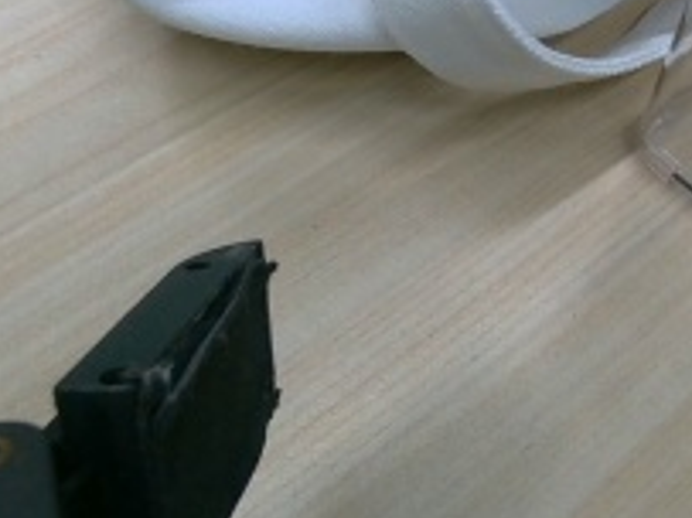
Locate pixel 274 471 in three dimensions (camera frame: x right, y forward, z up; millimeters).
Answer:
(-12, 135, -37)

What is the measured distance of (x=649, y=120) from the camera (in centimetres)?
16.2

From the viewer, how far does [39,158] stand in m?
0.175

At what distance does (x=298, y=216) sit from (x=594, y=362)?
0.069 metres

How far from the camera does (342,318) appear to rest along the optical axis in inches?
5.82

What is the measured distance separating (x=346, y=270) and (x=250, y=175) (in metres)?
0.033

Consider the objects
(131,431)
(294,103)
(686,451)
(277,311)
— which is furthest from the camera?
(294,103)

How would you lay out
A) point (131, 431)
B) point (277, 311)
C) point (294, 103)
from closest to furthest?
point (131, 431) < point (277, 311) < point (294, 103)

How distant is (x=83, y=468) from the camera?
0.226 ft

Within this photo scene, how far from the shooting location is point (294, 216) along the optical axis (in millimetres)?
161

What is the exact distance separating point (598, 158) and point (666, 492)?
0.074 meters

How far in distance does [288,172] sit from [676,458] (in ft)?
0.325

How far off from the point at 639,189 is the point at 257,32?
8.9 cm

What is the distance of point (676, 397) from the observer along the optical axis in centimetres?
13.3

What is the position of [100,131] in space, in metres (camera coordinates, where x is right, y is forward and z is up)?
(-0.055, 0.177, 0.029)

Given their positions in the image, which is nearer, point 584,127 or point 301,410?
point 301,410

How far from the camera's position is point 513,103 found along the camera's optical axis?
0.172 metres

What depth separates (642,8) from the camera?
0.599 feet

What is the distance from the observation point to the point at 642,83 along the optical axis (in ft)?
0.564

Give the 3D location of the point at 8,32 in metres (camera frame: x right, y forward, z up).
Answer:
(-0.083, 0.196, 0.057)

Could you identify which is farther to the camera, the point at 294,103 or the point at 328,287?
the point at 294,103

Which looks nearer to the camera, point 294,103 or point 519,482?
point 519,482
